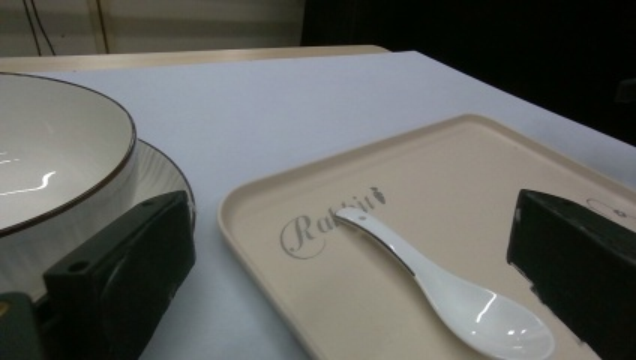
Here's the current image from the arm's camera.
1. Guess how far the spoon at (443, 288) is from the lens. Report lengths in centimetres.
~19 cm.
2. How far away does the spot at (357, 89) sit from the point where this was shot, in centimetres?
~43 cm.
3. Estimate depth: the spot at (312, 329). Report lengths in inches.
~6 in.
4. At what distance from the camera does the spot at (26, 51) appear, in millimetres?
~1045 mm.
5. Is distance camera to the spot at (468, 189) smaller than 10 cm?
No.
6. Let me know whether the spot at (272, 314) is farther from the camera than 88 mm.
Yes.
